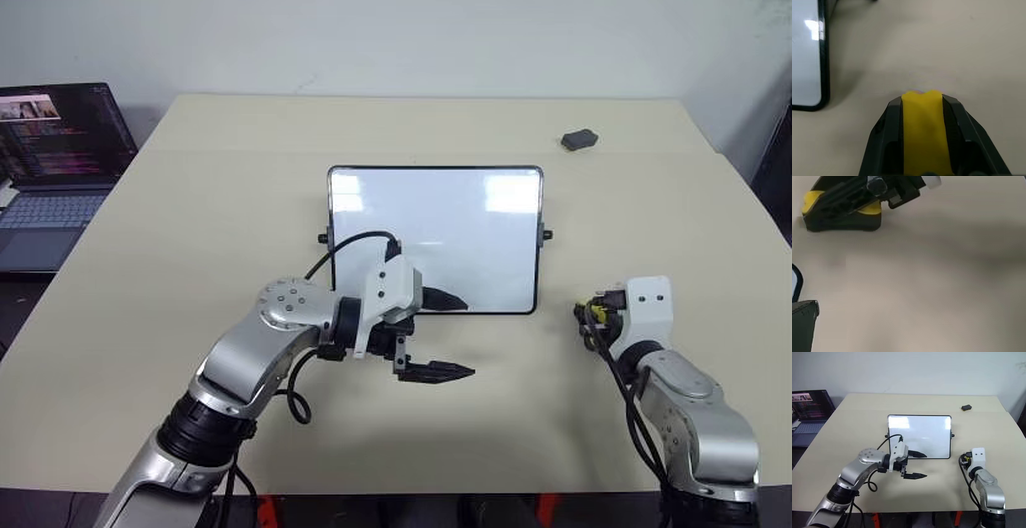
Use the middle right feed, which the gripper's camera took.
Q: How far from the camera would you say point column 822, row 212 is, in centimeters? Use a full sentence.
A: The camera is separated from point column 822, row 212 by 28.8 cm.
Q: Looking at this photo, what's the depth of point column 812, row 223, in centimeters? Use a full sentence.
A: Looking through the camera, point column 812, row 223 is about 29.6 cm away.
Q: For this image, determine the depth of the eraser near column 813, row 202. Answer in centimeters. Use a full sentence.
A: The distance from the camera to the eraser near column 813, row 202 is 29.7 cm.
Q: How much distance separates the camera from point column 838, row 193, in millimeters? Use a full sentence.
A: The distance between the lens and point column 838, row 193 is 280 mm.
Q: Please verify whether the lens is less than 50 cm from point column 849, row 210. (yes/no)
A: Yes.
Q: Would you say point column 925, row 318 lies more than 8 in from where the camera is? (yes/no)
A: Yes.
